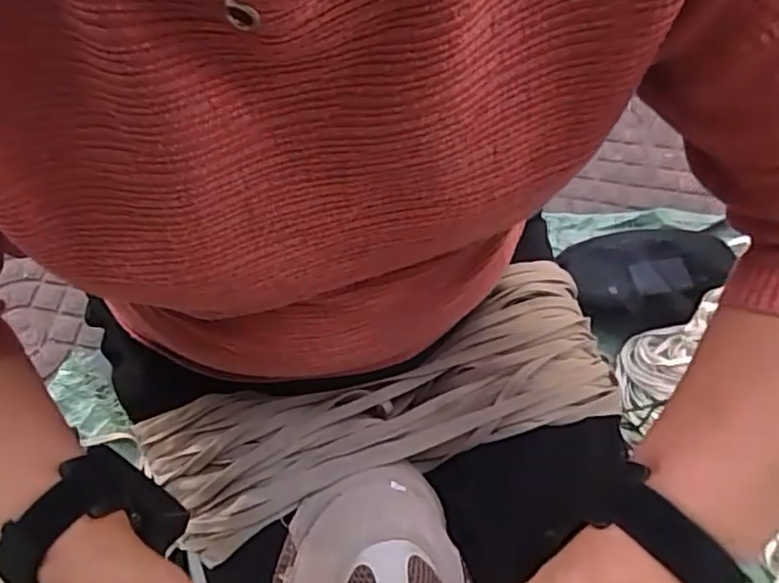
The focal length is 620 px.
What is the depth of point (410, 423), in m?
0.394
